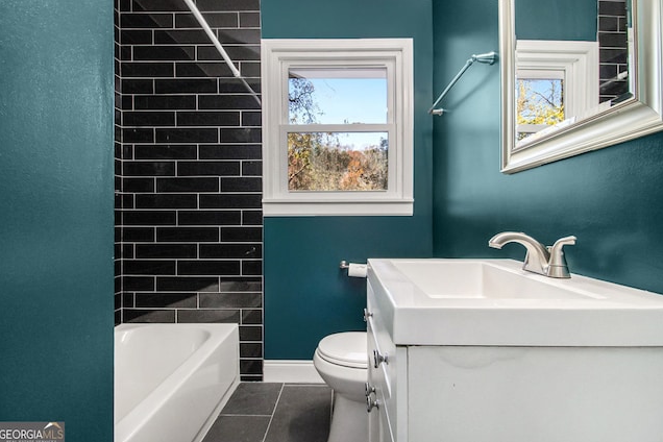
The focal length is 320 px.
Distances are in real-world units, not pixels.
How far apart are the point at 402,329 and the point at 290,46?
2055 mm

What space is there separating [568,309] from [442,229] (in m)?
1.46

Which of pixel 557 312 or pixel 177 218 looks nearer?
pixel 557 312

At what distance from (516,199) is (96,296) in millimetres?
1274

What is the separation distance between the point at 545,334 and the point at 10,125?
0.90m

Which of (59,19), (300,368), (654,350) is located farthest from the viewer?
(300,368)

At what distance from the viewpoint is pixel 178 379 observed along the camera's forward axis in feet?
4.44

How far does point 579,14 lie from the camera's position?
2.74ft

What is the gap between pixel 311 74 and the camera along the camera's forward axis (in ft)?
7.07

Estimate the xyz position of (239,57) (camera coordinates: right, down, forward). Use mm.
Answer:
(-595, -1053, 2092)

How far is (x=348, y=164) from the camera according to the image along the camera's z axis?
2.15 meters

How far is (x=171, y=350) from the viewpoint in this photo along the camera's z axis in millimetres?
1976

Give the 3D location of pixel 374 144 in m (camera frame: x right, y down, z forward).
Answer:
(0.29, -0.51, 2.14)

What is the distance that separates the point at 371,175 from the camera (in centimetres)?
215

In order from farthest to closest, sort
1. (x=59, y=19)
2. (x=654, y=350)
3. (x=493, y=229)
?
(x=493, y=229)
(x=59, y=19)
(x=654, y=350)

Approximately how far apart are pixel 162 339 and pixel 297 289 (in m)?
0.88

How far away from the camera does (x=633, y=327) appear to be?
0.50 m

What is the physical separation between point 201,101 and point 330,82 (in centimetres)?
85

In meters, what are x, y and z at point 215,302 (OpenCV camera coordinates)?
(-0.76, 0.54, 2.12)

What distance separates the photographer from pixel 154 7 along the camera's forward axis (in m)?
2.07

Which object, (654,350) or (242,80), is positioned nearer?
(654,350)

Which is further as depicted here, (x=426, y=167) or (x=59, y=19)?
(x=426, y=167)

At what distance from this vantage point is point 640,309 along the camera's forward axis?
499mm
